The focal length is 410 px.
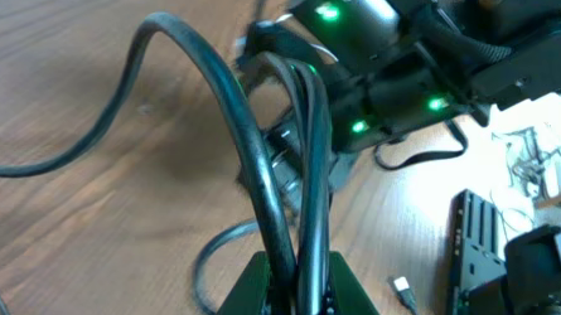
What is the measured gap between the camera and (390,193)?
567mm

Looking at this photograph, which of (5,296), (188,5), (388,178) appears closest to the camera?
(5,296)

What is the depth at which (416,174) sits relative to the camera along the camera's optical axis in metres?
0.61

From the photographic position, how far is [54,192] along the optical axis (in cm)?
39.4

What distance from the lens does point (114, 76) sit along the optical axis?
498mm

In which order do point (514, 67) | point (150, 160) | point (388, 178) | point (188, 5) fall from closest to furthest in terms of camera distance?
1. point (514, 67)
2. point (150, 160)
3. point (388, 178)
4. point (188, 5)

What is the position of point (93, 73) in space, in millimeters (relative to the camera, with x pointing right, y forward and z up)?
(-220, 488, 100)

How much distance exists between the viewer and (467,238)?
536 millimetres

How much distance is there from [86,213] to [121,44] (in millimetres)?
242

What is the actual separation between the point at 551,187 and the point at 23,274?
8.244 feet

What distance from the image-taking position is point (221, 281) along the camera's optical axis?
407mm

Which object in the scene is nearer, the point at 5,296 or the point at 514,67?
the point at 514,67

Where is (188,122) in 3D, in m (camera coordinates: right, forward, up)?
(-0.111, 0.502, 0.043)

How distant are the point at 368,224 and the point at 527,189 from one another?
2.02 metres

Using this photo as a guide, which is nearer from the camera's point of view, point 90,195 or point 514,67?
point 514,67

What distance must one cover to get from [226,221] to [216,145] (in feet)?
0.33

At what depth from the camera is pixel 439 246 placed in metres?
0.55

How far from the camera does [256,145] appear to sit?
0.08 m

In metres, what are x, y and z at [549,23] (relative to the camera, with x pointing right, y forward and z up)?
(0.122, 0.176, 0.061)

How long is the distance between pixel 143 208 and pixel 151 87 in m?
0.17

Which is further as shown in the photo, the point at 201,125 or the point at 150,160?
the point at 201,125

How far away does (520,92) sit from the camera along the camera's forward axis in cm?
19.7

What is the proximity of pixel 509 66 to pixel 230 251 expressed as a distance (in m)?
0.32
